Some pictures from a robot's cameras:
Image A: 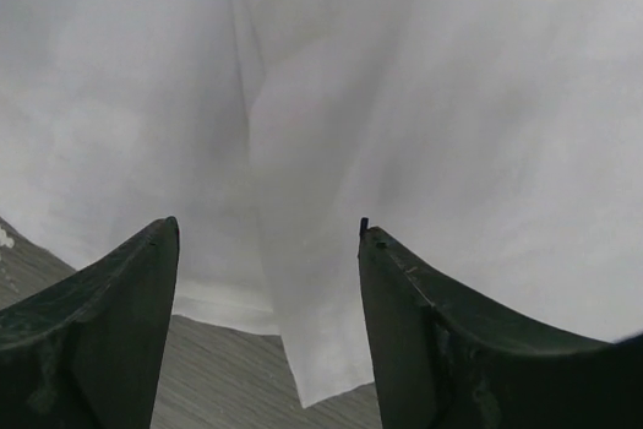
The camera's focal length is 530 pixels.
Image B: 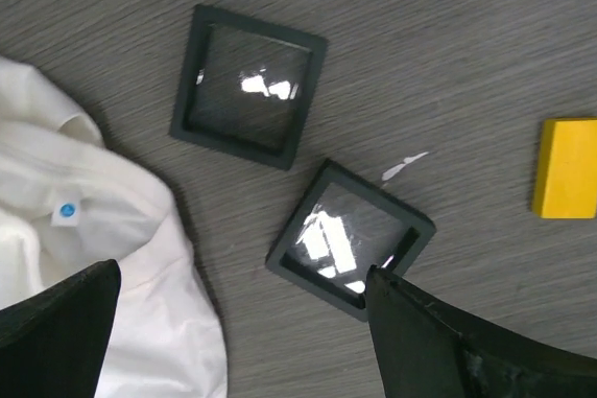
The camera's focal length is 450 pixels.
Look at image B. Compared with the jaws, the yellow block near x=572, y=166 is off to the right.
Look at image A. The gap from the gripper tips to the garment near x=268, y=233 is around 1 in.
